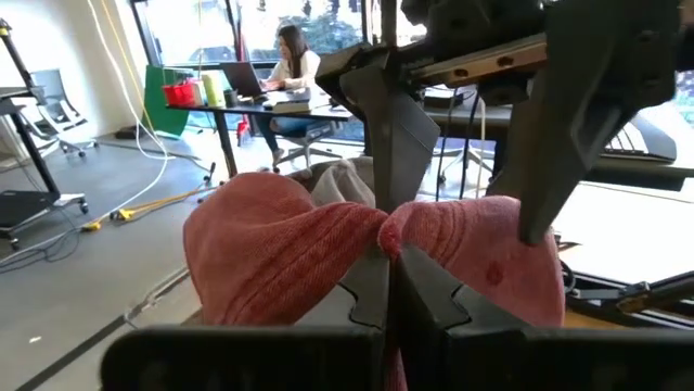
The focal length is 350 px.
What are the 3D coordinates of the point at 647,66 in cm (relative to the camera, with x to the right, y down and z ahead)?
(10.5, -4.7, 12.3)

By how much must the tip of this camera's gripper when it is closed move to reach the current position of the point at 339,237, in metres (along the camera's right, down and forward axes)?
(-0.014, -0.006, 0.007)

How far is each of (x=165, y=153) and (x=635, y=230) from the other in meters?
4.50

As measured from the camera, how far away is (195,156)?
3.97m

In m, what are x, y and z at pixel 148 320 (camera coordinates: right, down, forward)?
(-1.030, 0.621, 1.773)

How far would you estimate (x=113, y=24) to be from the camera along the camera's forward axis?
4.21 metres

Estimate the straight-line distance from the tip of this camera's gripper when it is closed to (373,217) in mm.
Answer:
15

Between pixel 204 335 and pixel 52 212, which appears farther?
pixel 52 212

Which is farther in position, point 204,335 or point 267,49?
point 267,49

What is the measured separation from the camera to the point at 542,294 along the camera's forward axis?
123 mm

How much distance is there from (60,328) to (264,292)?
2.30m

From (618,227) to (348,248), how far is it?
0.75 meters

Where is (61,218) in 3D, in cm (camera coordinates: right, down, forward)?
(-236.1, 16.4, 283.7)

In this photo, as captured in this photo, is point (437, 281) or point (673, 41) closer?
point (437, 281)

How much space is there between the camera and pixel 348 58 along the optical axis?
0.20m

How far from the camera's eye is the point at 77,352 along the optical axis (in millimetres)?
1626

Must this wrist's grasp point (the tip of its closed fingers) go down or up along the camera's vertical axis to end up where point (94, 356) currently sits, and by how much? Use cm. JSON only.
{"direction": "down", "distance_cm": 70.8}

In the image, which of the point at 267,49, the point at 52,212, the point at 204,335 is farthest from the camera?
the point at 267,49

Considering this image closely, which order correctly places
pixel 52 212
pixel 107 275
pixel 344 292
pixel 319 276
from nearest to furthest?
pixel 344 292 → pixel 319 276 → pixel 107 275 → pixel 52 212

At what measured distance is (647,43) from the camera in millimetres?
117

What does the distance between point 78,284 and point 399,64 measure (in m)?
2.59

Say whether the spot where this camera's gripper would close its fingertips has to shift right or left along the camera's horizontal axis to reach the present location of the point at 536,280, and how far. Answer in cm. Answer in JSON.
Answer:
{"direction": "right", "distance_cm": 5.6}

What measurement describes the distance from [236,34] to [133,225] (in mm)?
2442

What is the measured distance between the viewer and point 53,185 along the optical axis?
2949 millimetres

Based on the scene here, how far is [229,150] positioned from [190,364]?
327.6 cm

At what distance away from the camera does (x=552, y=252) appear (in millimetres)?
127

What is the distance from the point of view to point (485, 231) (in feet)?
0.41
